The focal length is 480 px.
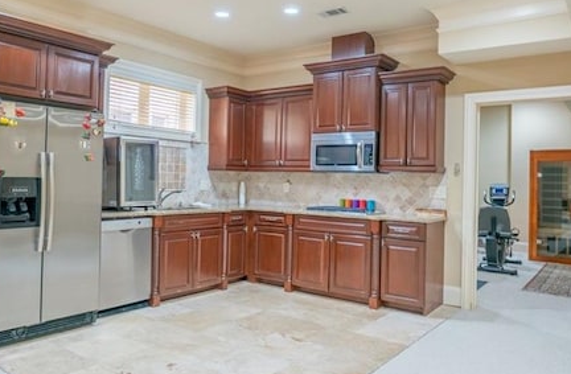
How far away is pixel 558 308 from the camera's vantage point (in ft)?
17.6

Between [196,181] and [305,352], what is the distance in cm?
302

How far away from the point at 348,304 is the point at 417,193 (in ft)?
4.77

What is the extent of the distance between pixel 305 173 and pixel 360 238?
1.50 metres

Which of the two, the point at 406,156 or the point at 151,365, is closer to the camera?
the point at 151,365

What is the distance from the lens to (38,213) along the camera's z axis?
3.53m

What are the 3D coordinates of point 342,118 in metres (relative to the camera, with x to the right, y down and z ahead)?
(0.63, -0.78, 5.43)

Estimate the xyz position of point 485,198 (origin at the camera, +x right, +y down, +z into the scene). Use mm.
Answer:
(3458, 191, 8745)

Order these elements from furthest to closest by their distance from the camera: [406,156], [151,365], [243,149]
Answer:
[243,149] → [406,156] → [151,365]

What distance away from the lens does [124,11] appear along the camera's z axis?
473 centimetres

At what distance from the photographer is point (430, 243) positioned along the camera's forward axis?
192 inches

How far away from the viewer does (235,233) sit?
18.6 ft

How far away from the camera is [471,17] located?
15.1 feet

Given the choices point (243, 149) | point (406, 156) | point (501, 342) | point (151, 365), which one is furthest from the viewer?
point (243, 149)

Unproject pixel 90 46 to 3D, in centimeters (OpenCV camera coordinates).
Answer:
(-164, -118, 383)

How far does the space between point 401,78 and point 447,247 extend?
1849 mm

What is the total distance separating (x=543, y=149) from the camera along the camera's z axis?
909 cm

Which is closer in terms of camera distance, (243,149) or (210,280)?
(210,280)

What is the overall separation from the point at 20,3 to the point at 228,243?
3.25 m

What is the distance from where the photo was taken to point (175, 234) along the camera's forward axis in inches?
190

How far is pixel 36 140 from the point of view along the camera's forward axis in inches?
137

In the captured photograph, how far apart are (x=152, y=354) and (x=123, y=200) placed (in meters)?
1.71

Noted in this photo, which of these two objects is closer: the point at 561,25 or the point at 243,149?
the point at 561,25
